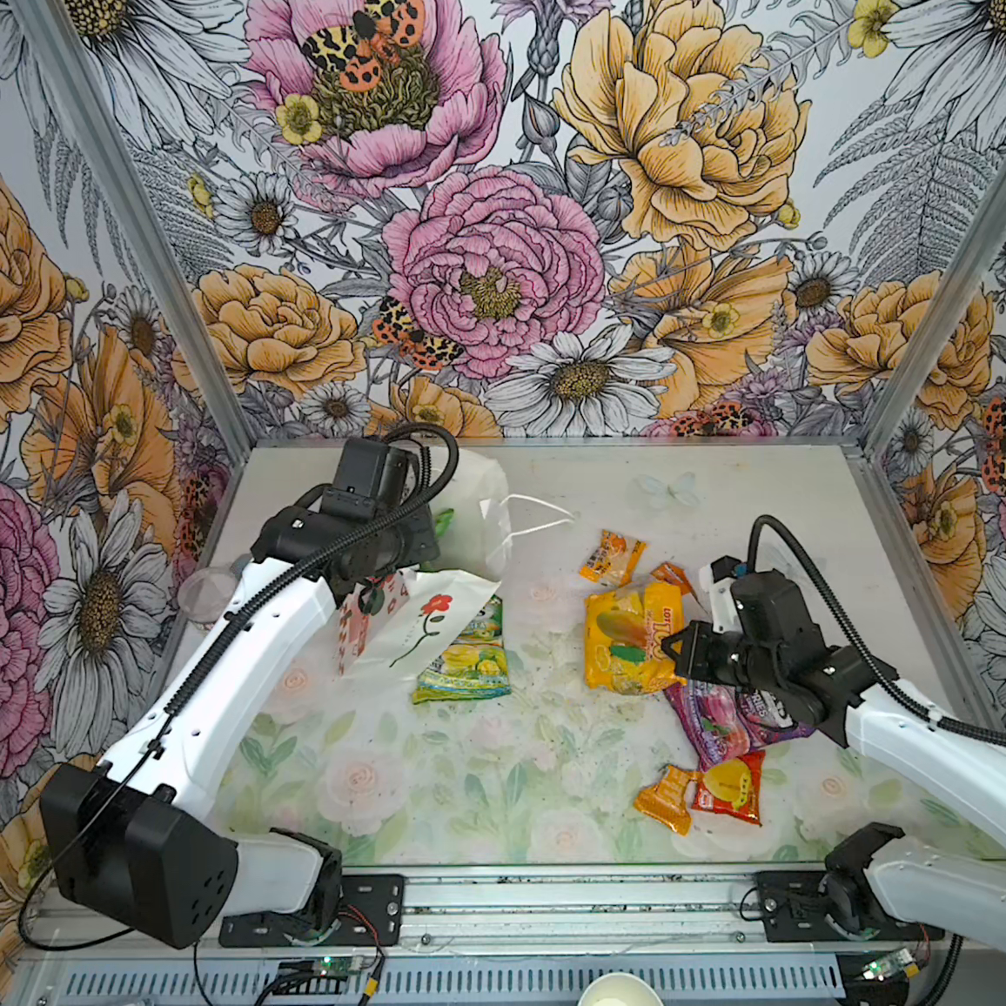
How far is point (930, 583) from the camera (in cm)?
110.7
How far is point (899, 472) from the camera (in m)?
1.215
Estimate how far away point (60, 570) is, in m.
0.780
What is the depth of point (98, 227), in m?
0.848
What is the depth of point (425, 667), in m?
0.905
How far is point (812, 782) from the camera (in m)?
0.850
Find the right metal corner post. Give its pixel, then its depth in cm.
(953, 276), 100.5 cm
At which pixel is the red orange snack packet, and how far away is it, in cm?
(734, 785), 83.0 cm
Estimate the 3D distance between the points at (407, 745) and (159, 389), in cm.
64.0
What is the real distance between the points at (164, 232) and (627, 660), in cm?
88.0
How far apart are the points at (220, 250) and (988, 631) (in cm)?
126.7
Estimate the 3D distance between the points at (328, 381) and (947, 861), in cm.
106.2
